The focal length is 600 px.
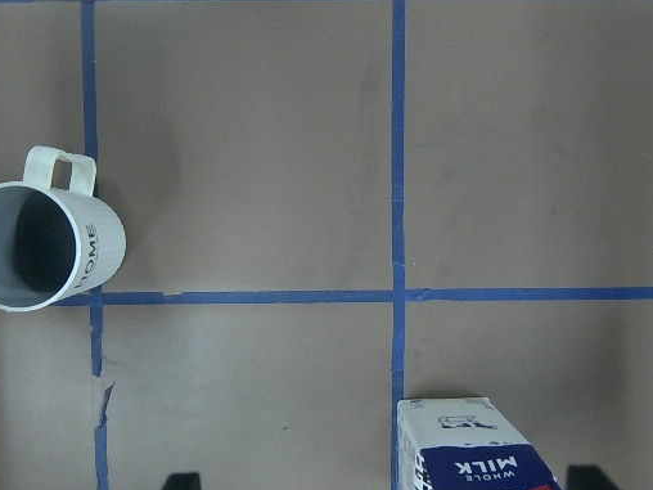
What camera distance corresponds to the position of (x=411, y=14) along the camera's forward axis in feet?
1.56

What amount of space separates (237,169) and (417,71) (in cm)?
16.2

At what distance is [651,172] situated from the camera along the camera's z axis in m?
0.48

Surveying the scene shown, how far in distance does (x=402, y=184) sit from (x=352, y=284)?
0.296ft

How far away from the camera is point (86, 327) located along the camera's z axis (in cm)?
48.8

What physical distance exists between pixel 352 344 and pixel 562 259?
18.4 centimetres

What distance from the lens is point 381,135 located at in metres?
0.48

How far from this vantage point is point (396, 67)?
476 mm

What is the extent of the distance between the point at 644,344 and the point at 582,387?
0.203 ft

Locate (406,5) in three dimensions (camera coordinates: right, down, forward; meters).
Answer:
(0.063, -0.187, 0.474)

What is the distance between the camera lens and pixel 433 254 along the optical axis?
483mm

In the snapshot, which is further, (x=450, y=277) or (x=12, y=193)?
(x=450, y=277)

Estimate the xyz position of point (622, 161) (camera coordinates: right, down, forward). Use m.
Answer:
(0.238, -0.067, 0.478)

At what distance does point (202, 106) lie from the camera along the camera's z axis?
1.571ft

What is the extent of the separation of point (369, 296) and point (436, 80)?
0.590 ft

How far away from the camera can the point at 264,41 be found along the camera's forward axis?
476 mm

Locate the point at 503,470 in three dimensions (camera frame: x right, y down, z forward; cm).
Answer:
(10.6, 13.5, 35.2)

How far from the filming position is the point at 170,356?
489 millimetres

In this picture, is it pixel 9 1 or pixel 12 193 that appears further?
pixel 9 1

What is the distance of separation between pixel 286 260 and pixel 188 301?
0.283ft
